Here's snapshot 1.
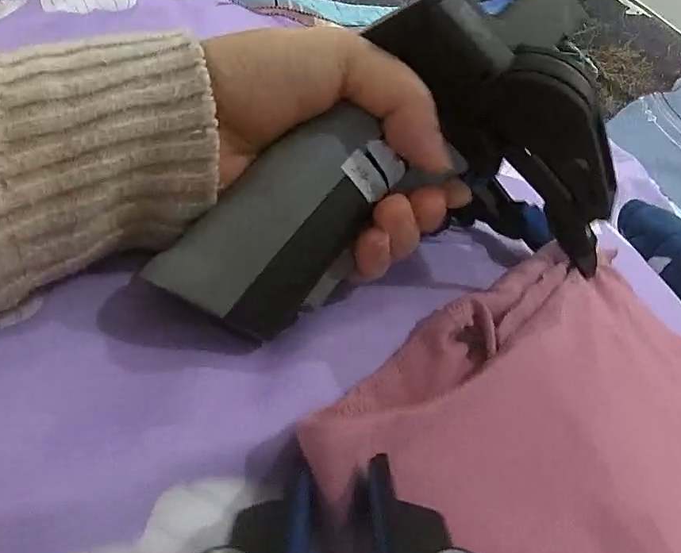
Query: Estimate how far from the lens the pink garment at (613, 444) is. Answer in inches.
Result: 6.2 in.
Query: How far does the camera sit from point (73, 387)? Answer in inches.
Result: 4.3 in.
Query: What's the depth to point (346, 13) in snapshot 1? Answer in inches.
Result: 22.8 in.
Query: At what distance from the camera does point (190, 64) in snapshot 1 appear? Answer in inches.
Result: 4.8 in.
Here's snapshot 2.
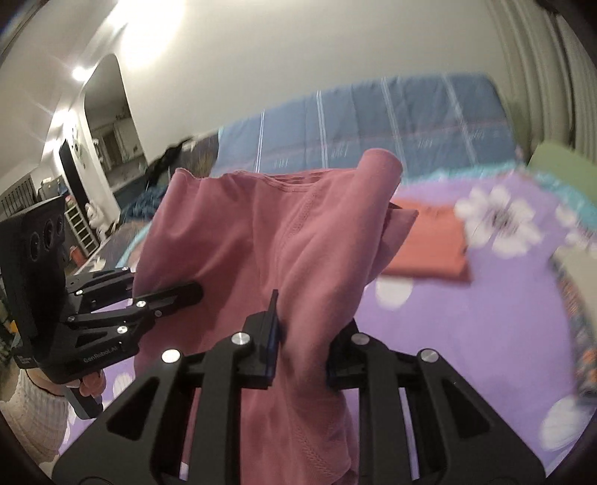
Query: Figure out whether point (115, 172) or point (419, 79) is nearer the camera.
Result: Point (419, 79).
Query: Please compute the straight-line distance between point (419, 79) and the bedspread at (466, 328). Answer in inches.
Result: 42.3 in.
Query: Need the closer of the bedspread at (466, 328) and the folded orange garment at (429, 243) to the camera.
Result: The bedspread.
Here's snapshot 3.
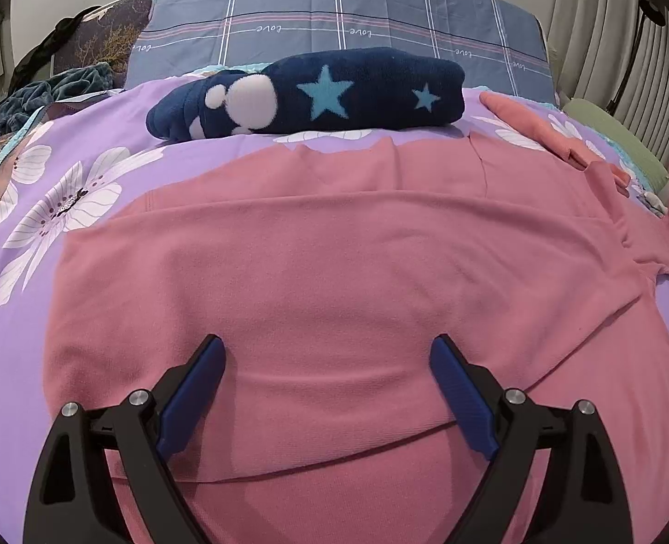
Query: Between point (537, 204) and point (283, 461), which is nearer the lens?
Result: Point (283, 461).
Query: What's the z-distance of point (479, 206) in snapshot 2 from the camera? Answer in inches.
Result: 16.9 in.
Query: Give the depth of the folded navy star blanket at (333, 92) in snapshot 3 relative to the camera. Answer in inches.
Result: 9.1 in.
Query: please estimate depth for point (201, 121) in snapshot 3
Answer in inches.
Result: 10.4 in.
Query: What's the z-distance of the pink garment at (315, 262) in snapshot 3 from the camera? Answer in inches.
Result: 5.0 in.
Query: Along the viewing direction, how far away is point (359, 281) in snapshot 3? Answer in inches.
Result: 4.8 in.
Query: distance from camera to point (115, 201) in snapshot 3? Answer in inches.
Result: 6.6 in.
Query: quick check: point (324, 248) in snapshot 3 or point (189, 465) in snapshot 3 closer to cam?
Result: Point (189, 465) in snapshot 3.
